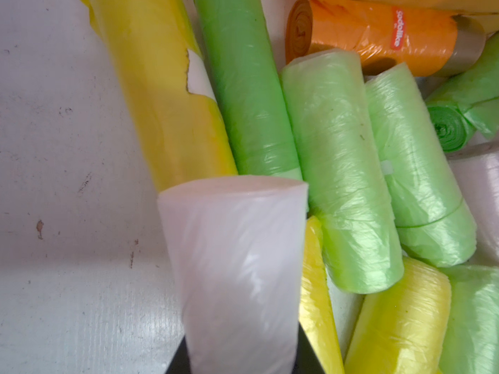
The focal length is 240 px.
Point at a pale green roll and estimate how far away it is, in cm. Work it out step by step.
Pixel: (350, 202)
Edge pixels: (316, 53), (369, 293)
Size in pixels = √((369 − 316)² + (293 − 53)²) = 246 px
True size ≈ 14.2 cm
Depth = focal length × true size / size in pixels = 240 × 14.2 / 246 = 13.9 cm
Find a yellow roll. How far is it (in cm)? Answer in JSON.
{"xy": [395, 350], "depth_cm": 15.9}
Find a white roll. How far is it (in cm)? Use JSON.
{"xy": [245, 336], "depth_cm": 5.3}
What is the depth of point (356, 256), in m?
0.150
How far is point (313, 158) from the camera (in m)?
0.149
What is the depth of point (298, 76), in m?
0.142
